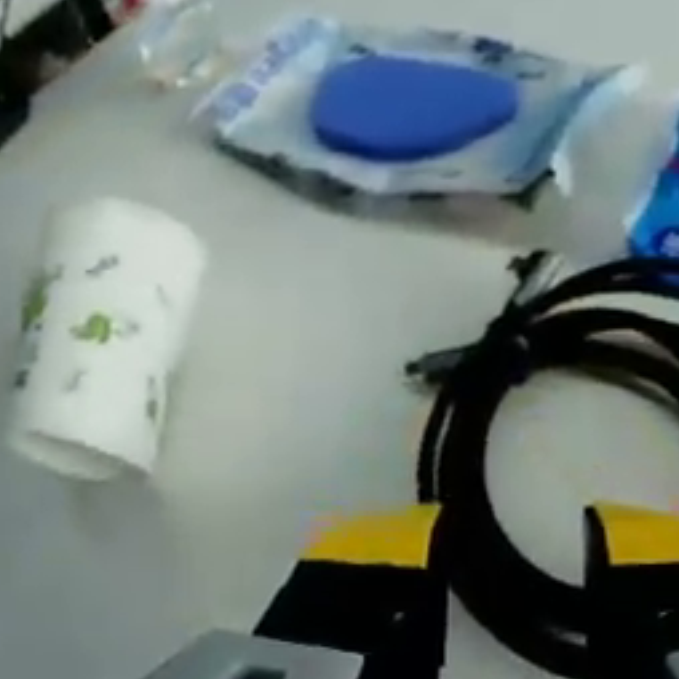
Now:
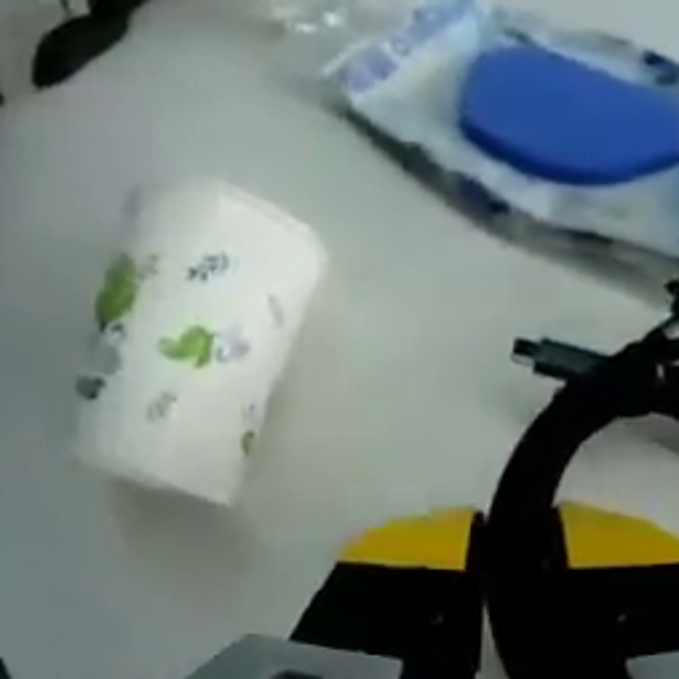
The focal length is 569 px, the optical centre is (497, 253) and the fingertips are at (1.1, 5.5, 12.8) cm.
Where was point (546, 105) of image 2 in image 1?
[386, 100]
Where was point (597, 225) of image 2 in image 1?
[428, 185]
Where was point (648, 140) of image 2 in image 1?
[477, 109]
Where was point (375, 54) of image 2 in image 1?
[239, 88]
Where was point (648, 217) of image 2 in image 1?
[476, 171]
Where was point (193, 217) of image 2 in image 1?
[87, 231]
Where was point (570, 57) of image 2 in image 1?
[407, 57]
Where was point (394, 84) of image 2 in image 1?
[256, 109]
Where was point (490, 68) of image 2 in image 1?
[337, 80]
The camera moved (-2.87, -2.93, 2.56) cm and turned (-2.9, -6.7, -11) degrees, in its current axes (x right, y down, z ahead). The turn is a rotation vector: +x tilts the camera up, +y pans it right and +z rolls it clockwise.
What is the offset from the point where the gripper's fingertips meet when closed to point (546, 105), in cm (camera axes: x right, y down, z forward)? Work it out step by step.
Same point in image 1: (386, 100)
Lens distortion: too large to triangulate
Estimated depth ≈ 23.7 cm
Right of the camera = (x - centre x) × depth / focal length = (546 - 497) × 23.7 / 569 = 2.0 cm
Down from the camera = (y - centre y) × depth / focal length = (105 - 253) × 23.7 / 569 = -6.2 cm
From the fingertips = (right, down, depth) - fingertips = (2.0, -6.2, 23.7) - (1.1, 5.5, 12.8) = (0.9, -11.7, 10.9) cm
Between the fingers? no
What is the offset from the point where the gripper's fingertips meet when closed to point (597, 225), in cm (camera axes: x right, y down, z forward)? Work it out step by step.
Same point in image 1: (428, 185)
Lens distortion: small
Without the rotation = (428, 185) rotated by (2.9, 6.7, 11) degrees = (511, 151)
Shift in x = 511 - 597 = -86 px
Pixels from centre = 511 - 497 = 14 px
Depth = (focal length × move right - pixels from centre × move ahead) / shift = (569 × (-2.87) - 14 × 2.56) / (-86) = (-1633.03 - 35.84) / (-86) = -1668.87 / (-86) = 19.4 cm
Right of the camera = (x - centre x) × depth / focal length = (597 - 497) × 19.4 / 569 = 3.4 cm
Down from the camera = (y - centre y) × depth / focal length = (225 - 253) × 19.4 / 569 = -1.0 cm
From the fingertips = (right, down, depth) - fingertips = (3.4, -1.0, 19.4) - (1.1, 5.5, 12.8) = (2.3, -6.5, 6.6) cm
Between the fingers? no
